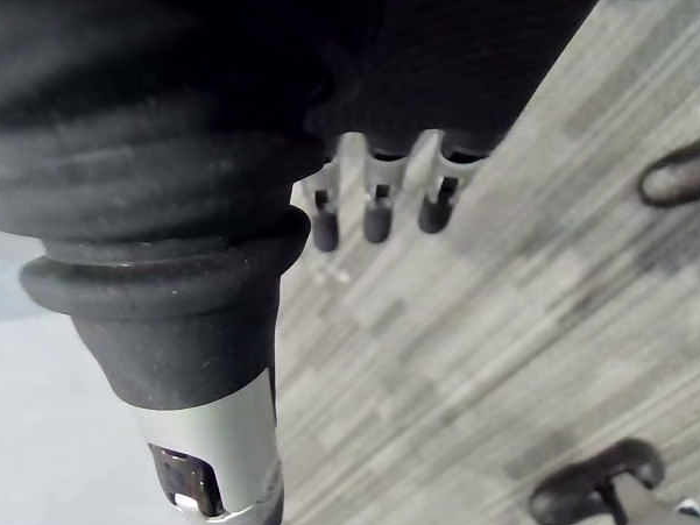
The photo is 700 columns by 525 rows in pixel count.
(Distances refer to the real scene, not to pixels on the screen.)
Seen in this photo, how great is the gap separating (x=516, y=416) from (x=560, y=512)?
0.452 feet

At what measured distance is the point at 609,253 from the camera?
1.556 feet

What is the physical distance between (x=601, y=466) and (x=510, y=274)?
292mm

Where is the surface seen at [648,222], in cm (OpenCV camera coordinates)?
(38.3, -5.0, 45.6)

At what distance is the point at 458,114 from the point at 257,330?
0.236ft

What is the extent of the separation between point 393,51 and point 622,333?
556mm

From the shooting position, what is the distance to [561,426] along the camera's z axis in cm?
50.4

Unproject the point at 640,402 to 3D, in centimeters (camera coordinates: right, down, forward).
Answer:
(39.1, 18.9, 46.4)

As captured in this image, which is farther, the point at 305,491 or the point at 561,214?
the point at 305,491

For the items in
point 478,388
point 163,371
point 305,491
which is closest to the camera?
point 163,371

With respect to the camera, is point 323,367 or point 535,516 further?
point 323,367

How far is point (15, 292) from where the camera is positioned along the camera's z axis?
78.4 centimetres

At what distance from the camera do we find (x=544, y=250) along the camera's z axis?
0.51 metres

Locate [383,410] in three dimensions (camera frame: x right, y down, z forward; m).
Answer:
(0.062, 0.272, 0.632)

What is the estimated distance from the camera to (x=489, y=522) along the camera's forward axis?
55.6 cm

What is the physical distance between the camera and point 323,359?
2.246 ft

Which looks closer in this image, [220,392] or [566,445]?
[220,392]

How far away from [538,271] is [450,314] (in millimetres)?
143

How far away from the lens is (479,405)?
1.820 ft

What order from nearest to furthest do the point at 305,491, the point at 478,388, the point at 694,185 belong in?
1. the point at 694,185
2. the point at 478,388
3. the point at 305,491

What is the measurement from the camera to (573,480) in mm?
486

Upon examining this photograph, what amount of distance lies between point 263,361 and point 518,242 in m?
0.53

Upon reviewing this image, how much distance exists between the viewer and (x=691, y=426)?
17.34 inches
